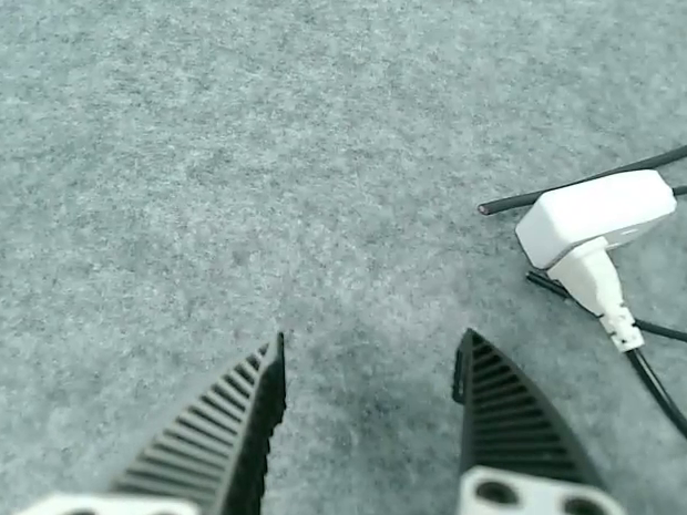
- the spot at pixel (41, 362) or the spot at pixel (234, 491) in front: spot at pixel (234, 491)
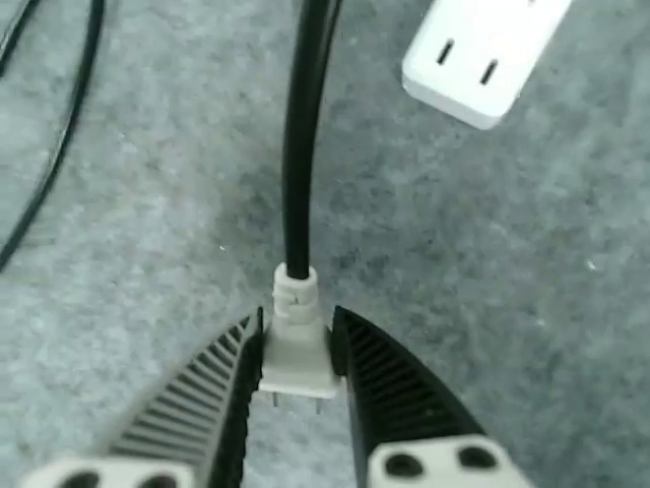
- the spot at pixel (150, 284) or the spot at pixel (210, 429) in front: spot at pixel (210, 429)
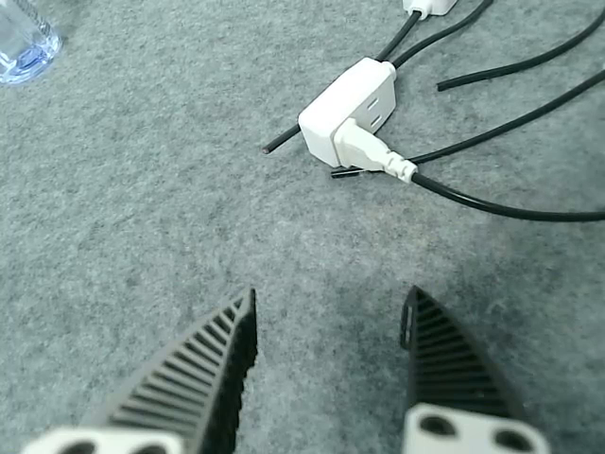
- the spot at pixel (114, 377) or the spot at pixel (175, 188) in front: spot at pixel (114, 377)
